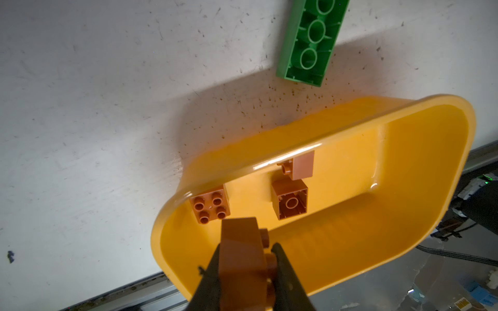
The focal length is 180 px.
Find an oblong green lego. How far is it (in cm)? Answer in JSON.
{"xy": [317, 16], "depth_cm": 11.9}
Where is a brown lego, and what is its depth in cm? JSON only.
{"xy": [210, 203], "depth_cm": 16.0}
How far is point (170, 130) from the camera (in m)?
0.148
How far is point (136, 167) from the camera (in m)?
0.155
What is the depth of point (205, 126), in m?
0.152
